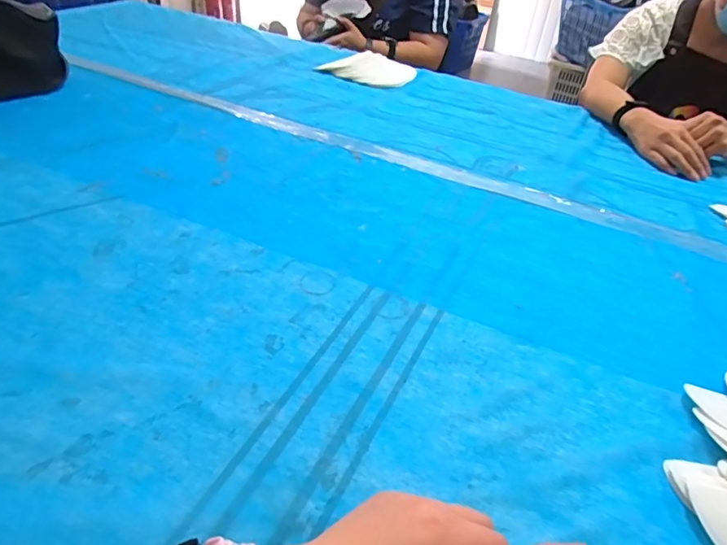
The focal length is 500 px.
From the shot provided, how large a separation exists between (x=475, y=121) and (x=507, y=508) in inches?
28.47

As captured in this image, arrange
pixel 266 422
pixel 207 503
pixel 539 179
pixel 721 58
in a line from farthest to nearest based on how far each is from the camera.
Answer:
pixel 721 58 → pixel 539 179 → pixel 266 422 → pixel 207 503

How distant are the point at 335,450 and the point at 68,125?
2.224 ft

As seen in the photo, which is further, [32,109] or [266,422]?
[32,109]

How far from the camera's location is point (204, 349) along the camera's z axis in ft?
1.431

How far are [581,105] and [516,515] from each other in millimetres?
917

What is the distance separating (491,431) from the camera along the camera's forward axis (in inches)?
15.38

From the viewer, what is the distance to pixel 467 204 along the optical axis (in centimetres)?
66.1

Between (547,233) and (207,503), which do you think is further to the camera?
(547,233)

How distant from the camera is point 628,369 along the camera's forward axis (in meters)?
0.453

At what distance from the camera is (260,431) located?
14.90 inches

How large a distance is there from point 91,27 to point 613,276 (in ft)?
3.963

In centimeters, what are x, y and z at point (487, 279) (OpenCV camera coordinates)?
(13.4, 0.7, 54.1)

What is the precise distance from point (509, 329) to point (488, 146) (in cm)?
43.1

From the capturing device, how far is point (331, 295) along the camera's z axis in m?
0.502

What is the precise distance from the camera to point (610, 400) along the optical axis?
0.426 meters

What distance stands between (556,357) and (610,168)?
46.7 centimetres

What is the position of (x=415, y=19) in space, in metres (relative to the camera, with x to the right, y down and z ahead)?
(0.155, -0.746, 1.480)

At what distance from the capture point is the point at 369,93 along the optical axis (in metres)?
0.977

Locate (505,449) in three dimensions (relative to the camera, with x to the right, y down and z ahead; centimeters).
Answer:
(10.9, 13.5, 38.0)

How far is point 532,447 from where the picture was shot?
383mm

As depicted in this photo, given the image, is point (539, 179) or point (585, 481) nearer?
point (585, 481)

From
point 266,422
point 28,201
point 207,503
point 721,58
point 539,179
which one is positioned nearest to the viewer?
point 207,503
